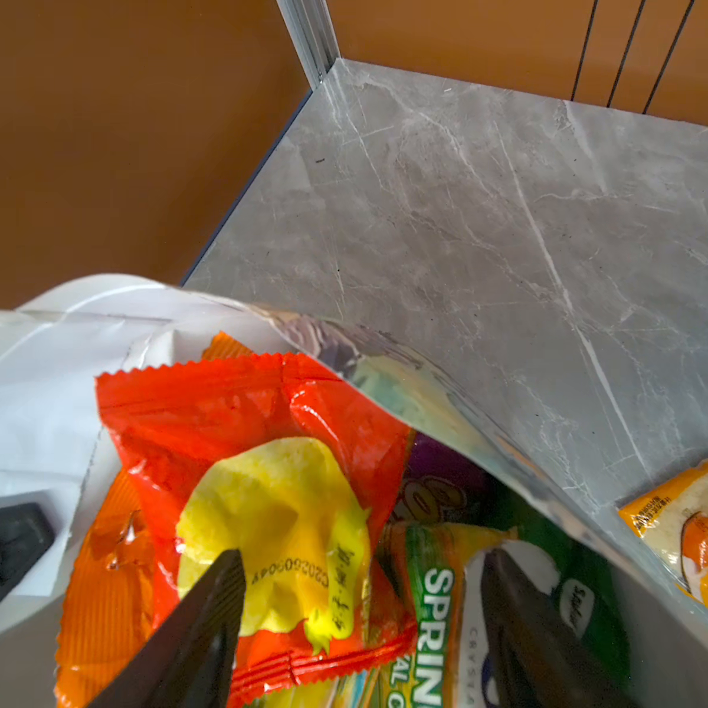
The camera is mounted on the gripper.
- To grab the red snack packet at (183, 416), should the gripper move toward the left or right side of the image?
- left
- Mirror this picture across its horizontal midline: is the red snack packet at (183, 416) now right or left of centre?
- left
